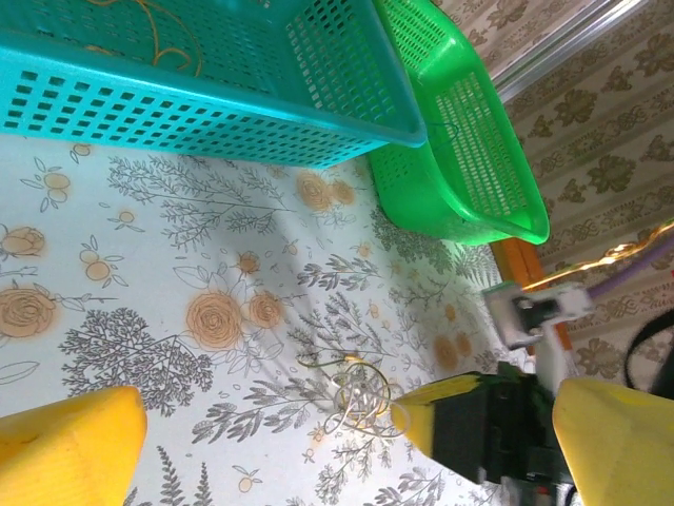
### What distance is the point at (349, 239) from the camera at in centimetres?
40.7 centimetres

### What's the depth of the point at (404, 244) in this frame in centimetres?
47.1 centimetres

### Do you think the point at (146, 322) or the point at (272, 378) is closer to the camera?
the point at (146, 322)

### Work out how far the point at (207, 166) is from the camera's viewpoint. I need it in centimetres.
32.8 centimetres

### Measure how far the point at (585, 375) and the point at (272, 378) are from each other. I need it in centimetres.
63.4 centimetres

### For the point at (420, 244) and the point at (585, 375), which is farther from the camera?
the point at (585, 375)

